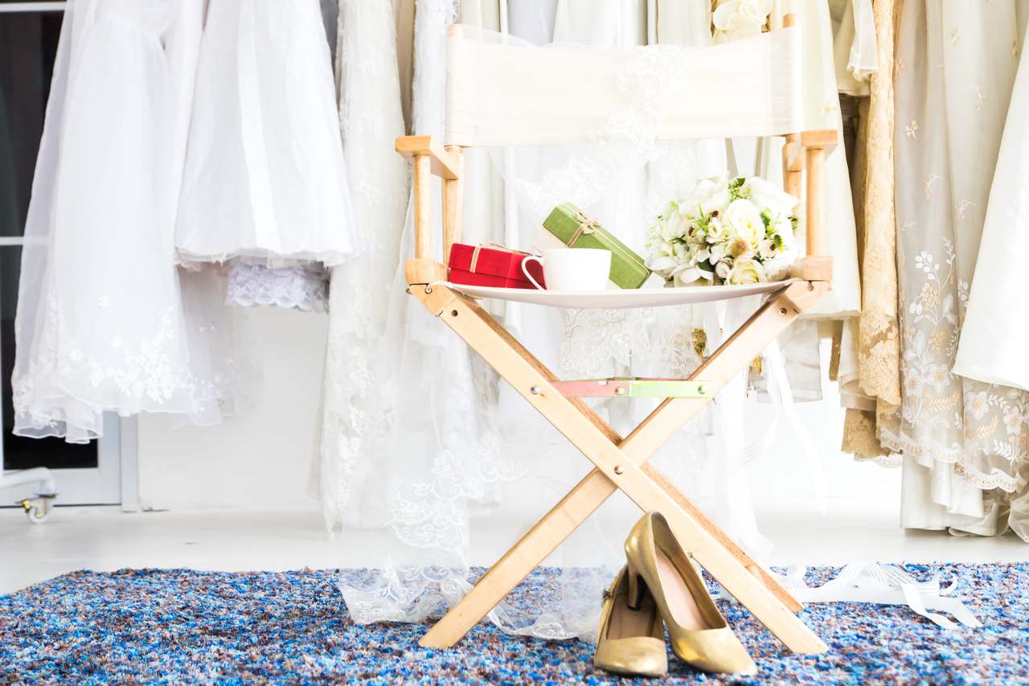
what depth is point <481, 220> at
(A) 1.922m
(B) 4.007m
(A) 1.922m
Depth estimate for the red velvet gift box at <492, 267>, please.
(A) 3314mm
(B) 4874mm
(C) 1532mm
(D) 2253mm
(C) 1532mm
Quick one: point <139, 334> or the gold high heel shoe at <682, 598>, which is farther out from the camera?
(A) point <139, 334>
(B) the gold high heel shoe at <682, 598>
(A) point <139, 334>
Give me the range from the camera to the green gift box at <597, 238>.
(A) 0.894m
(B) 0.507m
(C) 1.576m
(C) 1.576m
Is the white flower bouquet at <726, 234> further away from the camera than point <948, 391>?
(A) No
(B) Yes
(A) No
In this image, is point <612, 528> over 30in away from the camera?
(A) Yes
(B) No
(A) Yes
